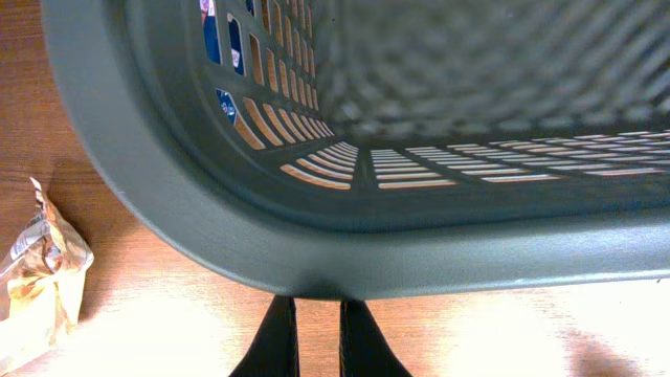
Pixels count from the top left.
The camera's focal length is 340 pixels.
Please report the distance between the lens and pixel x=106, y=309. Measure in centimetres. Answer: 38.8 centimetres
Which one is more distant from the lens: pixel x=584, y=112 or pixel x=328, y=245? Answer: pixel x=584, y=112
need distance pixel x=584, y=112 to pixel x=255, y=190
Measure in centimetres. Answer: 34.5 centimetres
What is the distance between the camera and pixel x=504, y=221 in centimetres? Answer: 7.5 centimetres
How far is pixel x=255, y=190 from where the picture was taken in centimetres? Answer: 8.3 centimetres
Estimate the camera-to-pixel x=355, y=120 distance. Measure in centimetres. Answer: 32.3 centimetres
